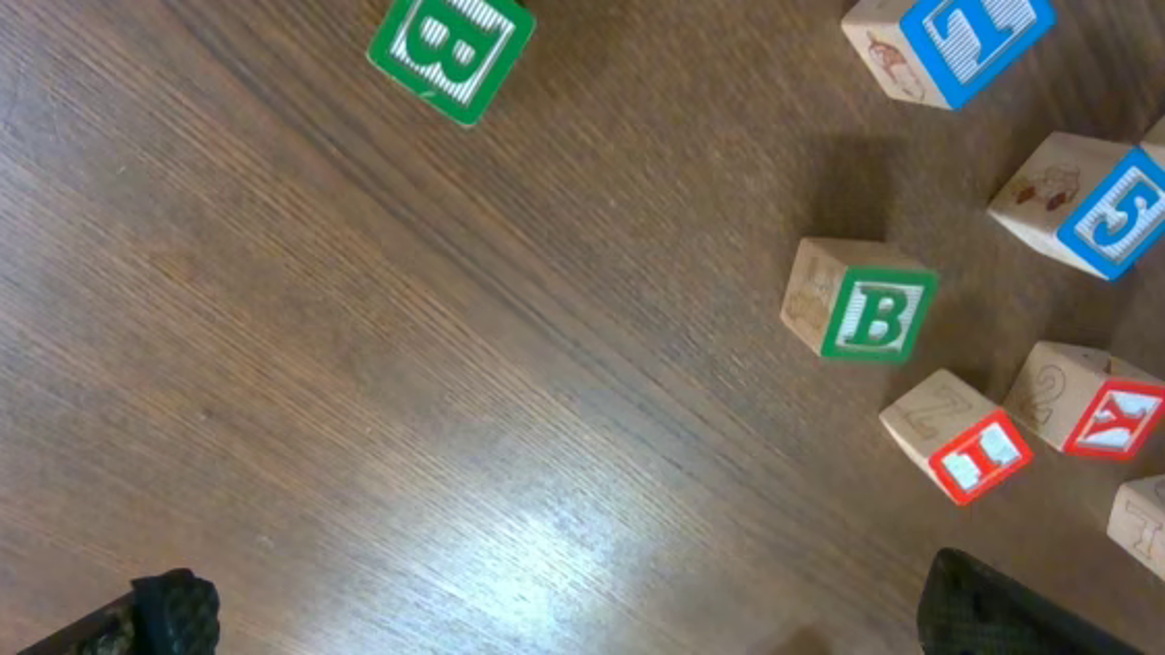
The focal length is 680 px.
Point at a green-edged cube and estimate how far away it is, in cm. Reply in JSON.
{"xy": [863, 289], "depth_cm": 19.6}
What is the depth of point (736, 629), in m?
0.303
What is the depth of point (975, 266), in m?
0.231
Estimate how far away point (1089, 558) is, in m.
0.304
